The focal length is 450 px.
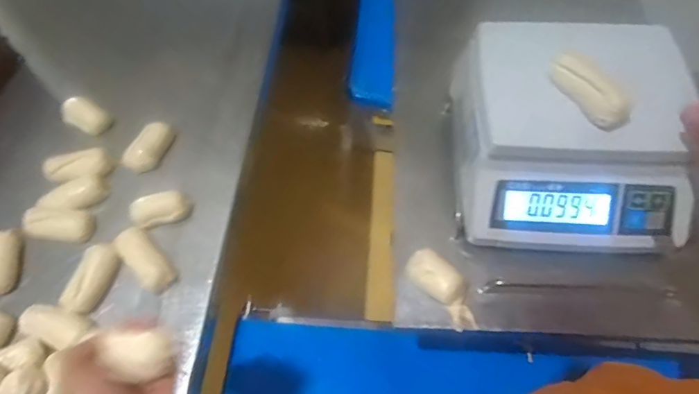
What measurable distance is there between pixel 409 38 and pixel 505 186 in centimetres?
34.2

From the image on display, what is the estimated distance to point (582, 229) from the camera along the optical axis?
1.682ft

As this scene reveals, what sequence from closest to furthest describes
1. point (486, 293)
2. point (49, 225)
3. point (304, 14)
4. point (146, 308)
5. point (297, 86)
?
point (486, 293) < point (146, 308) < point (49, 225) < point (304, 14) < point (297, 86)

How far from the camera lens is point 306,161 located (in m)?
1.714

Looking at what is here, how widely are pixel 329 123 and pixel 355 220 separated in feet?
1.773

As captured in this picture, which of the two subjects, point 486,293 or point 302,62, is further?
point 302,62

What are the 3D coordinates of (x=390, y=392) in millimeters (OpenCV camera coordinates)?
(59, 282, 653)

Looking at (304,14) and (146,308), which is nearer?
(146,308)

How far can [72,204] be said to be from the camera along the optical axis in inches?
27.76

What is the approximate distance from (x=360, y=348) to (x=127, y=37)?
2.911 ft

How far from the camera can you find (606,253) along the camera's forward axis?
1.693 feet

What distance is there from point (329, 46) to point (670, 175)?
1553 millimetres

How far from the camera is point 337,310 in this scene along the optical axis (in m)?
1.730

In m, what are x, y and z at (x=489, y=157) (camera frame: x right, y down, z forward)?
(0.153, -0.044, 0.494)

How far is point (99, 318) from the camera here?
0.589 metres

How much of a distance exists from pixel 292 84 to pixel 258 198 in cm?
55.6

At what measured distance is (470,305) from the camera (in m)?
0.523

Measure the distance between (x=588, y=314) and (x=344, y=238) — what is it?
1.286 meters

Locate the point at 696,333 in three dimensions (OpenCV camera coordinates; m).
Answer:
(0.384, 0.151, 0.500)

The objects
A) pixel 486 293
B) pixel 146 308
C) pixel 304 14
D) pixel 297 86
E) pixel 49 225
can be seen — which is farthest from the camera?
pixel 297 86

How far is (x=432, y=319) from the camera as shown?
518 mm

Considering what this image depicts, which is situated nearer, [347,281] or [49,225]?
[49,225]

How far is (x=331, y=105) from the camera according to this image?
2045 mm
